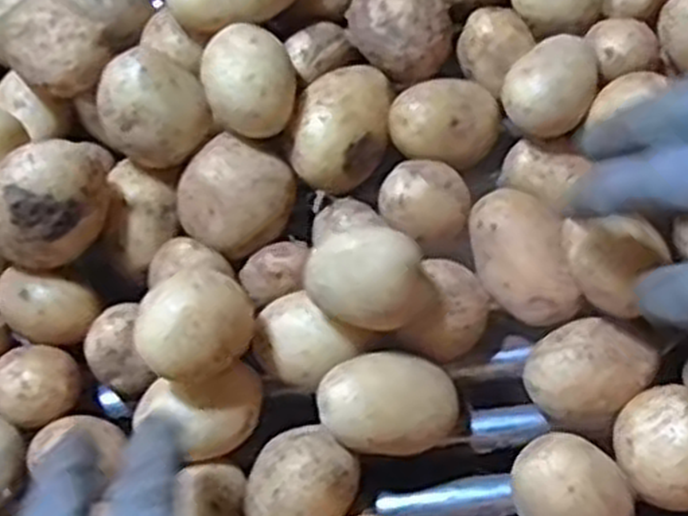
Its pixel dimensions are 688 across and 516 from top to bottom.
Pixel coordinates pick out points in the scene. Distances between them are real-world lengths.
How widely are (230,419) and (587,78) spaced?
0.22m

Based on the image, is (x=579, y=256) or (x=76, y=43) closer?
(x=579, y=256)

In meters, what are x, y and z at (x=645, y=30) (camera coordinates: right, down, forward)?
(0.145, -0.109, 0.427)

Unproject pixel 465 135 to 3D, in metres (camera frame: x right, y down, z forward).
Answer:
(0.057, -0.058, 0.425)

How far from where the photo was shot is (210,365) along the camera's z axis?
0.37 metres

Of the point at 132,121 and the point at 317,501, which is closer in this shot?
the point at 317,501

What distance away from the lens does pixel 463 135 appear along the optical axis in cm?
42.4

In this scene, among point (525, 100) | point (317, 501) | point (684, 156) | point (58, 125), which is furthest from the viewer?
point (58, 125)

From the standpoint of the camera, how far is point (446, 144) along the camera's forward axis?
42.3 cm

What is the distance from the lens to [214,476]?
0.39 metres

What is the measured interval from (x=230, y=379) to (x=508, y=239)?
13.6 centimetres

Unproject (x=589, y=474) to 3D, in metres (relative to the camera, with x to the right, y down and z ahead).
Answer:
(0.098, 0.086, 0.351)

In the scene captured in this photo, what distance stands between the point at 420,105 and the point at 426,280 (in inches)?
3.64

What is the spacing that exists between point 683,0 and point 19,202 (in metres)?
0.31

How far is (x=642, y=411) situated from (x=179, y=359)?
0.19 meters

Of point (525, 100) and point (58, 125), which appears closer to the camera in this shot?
point (525, 100)

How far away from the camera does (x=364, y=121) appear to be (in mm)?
423

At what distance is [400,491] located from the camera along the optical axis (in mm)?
405

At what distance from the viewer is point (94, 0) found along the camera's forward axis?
0.45 m

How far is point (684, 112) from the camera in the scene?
0.32m

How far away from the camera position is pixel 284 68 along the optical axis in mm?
413

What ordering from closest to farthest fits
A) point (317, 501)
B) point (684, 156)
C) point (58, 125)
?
point (684, 156) → point (317, 501) → point (58, 125)

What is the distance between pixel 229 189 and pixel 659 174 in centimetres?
19.1
